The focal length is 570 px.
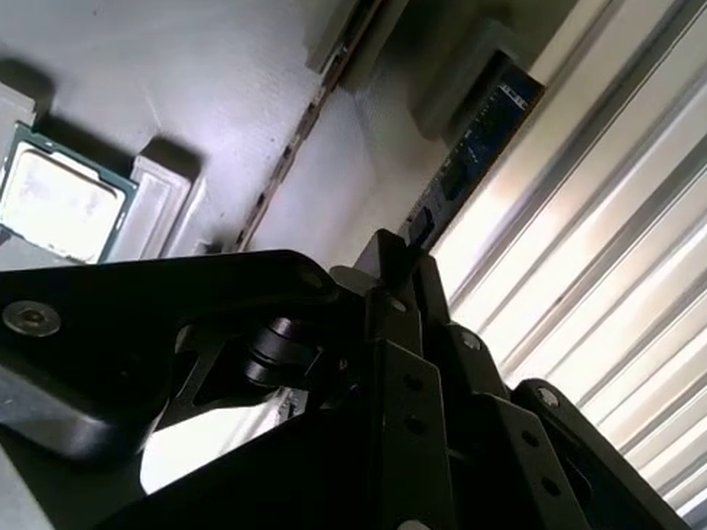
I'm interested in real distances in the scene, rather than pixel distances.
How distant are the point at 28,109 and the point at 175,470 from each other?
171 millimetres

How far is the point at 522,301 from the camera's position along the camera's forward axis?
21.9cm

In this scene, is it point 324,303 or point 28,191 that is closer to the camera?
point 324,303

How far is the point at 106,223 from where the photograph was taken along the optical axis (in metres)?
0.182

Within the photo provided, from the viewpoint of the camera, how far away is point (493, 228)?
0.670 ft

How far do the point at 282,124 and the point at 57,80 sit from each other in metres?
0.067

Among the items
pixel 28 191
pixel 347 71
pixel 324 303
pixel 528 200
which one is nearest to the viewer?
pixel 324 303

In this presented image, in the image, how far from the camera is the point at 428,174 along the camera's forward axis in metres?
0.189

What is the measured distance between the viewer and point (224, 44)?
16.8 centimetres

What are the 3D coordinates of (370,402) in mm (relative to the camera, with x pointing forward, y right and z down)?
(82, 3, 20)

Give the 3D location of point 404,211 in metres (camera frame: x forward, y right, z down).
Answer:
(0.195, 0.017, -0.018)

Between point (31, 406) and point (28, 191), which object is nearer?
point (31, 406)

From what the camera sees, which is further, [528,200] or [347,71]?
[528,200]

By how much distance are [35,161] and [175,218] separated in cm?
4.3

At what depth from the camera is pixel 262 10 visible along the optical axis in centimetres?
16.4

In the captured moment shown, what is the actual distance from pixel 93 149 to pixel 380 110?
0.091 metres

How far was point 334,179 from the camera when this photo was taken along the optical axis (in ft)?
0.619

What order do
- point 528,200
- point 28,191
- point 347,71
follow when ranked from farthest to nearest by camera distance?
point 528,200, point 28,191, point 347,71

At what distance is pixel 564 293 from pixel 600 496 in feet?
0.434

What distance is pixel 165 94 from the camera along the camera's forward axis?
17.5 cm

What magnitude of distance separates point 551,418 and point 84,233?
0.150 m

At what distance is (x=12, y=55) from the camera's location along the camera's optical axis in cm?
16.9

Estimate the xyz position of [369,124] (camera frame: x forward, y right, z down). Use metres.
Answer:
(0.180, 0.005, -0.044)
